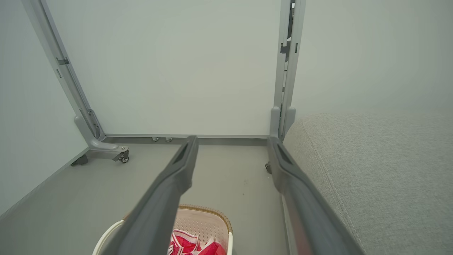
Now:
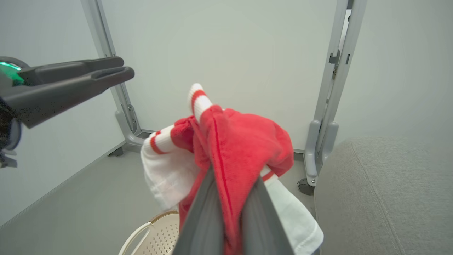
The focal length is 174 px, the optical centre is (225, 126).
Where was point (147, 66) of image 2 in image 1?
[104, 66]
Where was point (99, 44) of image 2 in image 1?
[47, 46]
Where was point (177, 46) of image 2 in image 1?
[134, 44]
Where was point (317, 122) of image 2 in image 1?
[277, 108]
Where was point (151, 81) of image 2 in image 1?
[111, 82]
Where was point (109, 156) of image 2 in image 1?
[72, 165]
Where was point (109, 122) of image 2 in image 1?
[68, 129]
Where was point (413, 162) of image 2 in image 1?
[348, 129]
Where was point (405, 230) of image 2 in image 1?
[341, 181]
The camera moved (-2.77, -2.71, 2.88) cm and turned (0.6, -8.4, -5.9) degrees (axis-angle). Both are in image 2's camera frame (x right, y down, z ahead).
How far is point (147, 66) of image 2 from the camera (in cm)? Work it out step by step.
Same point in image 1: (104, 66)
Lens distortion: small
With the camera's turn undone = (104, 66) rotated by (-0.6, 8.4, 5.9) degrees = (145, 63)
Parallax in y = 63 - 66 = -3 px, too small to triangulate
Depth ≈ 84.2 cm
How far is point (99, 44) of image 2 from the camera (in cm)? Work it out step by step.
Same point in image 1: (47, 46)
Lens distortion: too large to triangulate
Depth ≈ 74.2 cm
